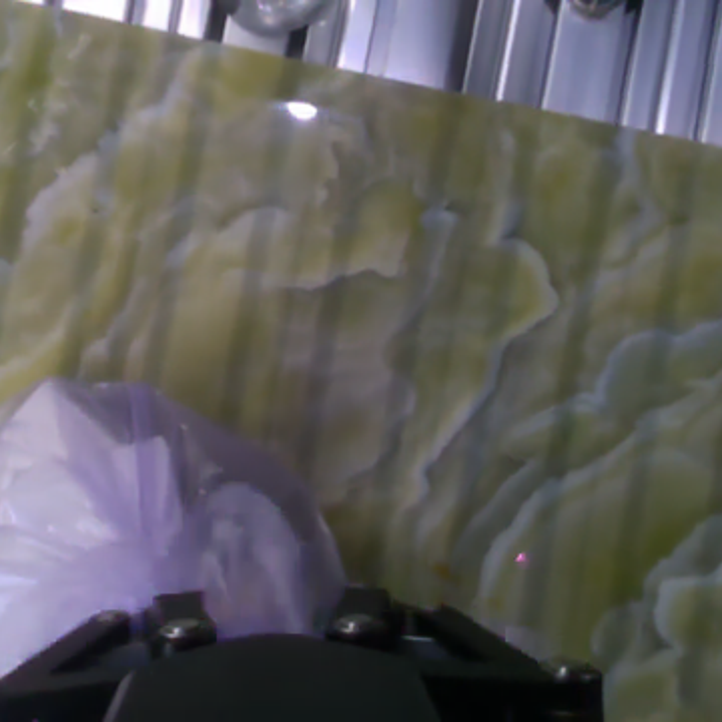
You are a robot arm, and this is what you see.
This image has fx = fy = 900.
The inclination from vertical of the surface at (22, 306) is 90°.
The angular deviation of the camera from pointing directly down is 6°.
